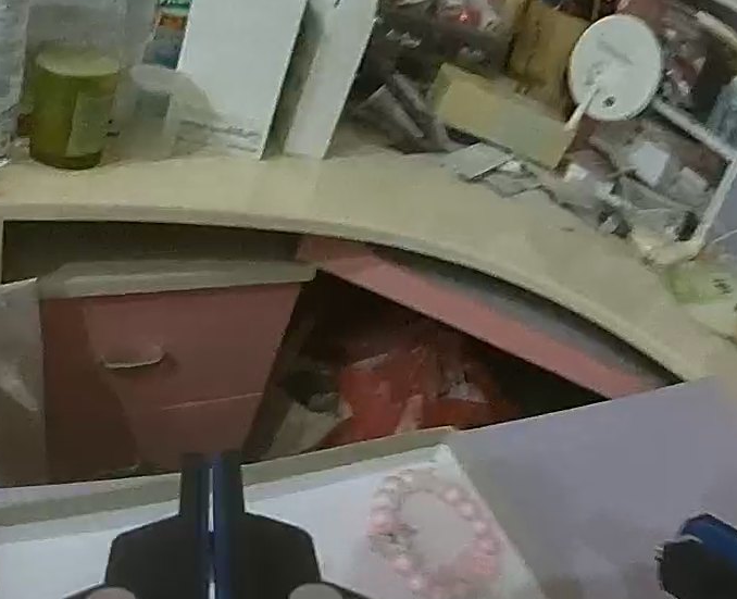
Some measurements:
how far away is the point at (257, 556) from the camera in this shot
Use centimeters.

9.0

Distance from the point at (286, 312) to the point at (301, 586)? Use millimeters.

697

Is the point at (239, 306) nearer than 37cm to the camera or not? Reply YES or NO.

NO.

